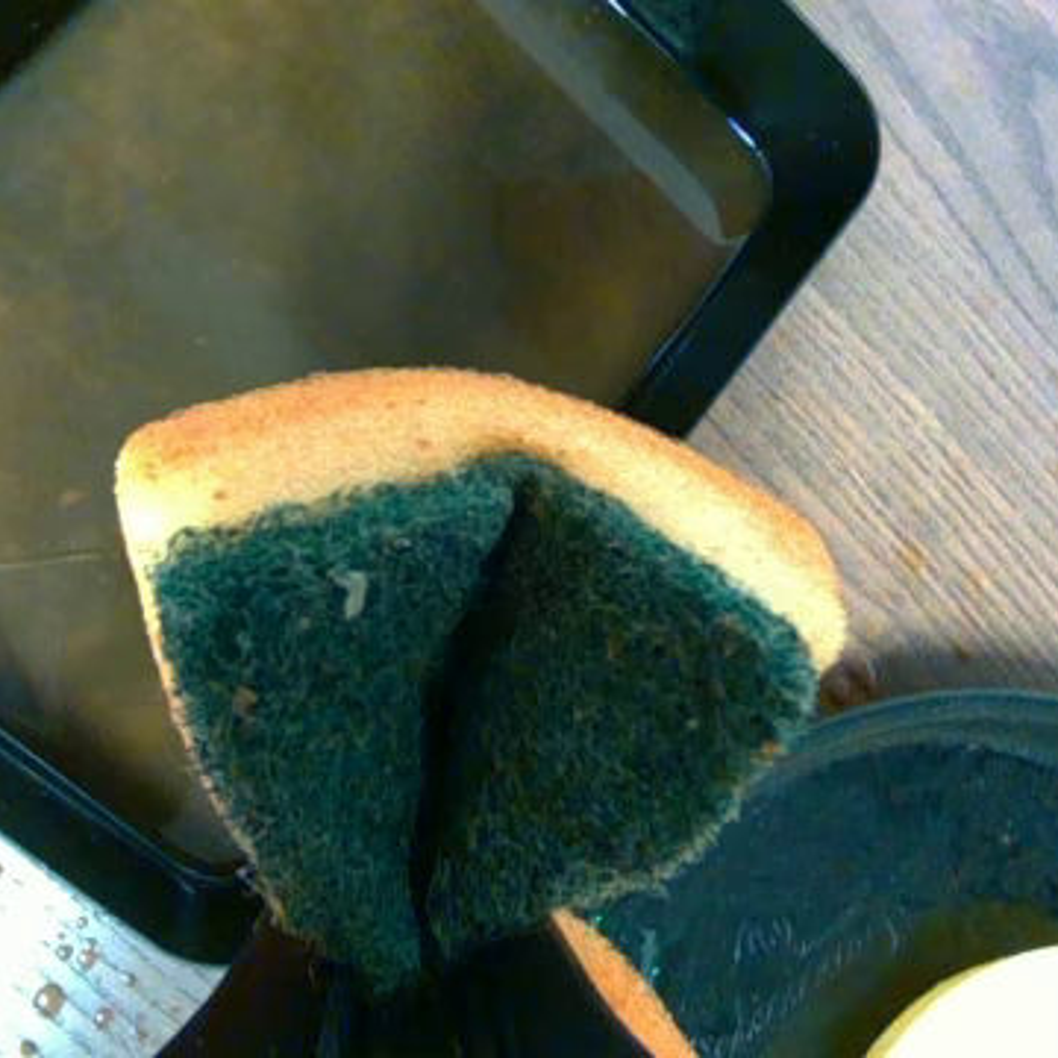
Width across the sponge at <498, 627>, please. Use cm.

4.3 centimetres

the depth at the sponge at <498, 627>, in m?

0.067 metres

